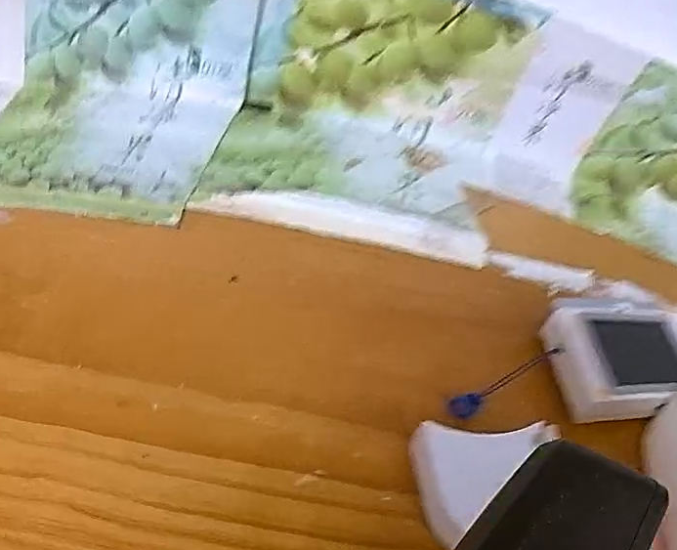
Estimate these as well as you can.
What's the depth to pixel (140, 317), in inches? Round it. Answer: Looks like 10 inches.
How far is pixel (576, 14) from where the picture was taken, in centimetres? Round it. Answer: 29 centimetres, roughly.
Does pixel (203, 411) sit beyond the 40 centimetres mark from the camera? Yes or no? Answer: no
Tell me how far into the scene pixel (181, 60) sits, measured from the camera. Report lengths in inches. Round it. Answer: It's 14 inches away.
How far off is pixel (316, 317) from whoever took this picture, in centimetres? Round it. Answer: 26 centimetres from the camera.
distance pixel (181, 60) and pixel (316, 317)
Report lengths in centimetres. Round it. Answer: About 19 centimetres, straight-line.
